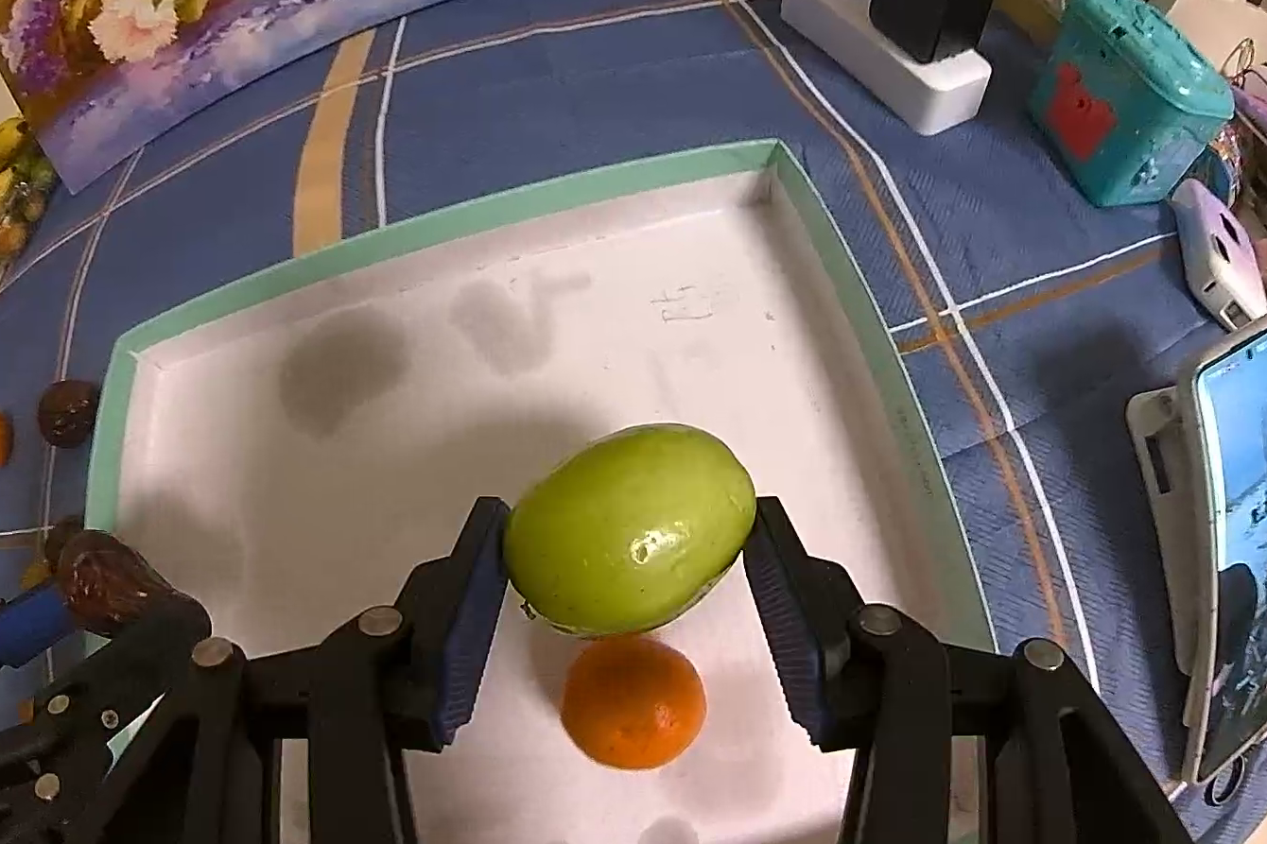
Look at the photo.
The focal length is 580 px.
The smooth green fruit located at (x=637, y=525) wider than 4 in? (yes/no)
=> No.
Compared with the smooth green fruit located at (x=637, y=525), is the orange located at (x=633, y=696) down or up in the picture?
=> Down.
